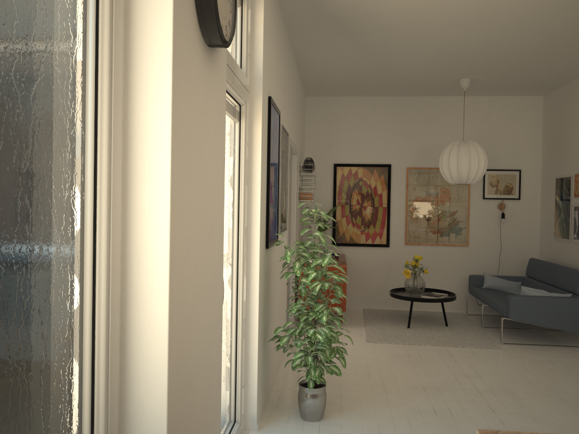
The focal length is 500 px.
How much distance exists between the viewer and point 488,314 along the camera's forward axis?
6600 mm

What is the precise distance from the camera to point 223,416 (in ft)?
8.75

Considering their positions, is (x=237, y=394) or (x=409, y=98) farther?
(x=409, y=98)

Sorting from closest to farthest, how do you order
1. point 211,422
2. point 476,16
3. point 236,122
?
1. point 211,422
2. point 236,122
3. point 476,16

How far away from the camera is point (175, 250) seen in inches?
57.3

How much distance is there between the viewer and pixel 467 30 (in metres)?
4.25

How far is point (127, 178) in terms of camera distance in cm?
141

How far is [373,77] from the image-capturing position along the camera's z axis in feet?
19.1

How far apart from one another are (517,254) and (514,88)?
2.17 m

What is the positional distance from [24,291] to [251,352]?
2170 millimetres

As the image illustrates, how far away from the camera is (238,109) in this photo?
2909 millimetres

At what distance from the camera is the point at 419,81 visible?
5976mm

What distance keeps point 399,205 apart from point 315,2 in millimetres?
3694

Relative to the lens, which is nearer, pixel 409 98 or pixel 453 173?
pixel 453 173

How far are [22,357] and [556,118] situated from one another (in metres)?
6.64

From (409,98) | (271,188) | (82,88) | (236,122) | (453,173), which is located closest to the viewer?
(82,88)

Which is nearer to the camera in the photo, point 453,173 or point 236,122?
point 236,122

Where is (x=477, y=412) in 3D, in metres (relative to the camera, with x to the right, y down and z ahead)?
(1.29, 1.36, 3.43)

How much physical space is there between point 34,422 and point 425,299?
194 inches

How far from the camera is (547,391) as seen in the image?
3.84 meters

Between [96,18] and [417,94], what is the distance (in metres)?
5.92

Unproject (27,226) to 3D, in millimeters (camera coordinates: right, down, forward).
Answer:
(-545, 28, 1042)

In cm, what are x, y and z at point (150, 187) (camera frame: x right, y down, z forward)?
(-39, -7, 141)
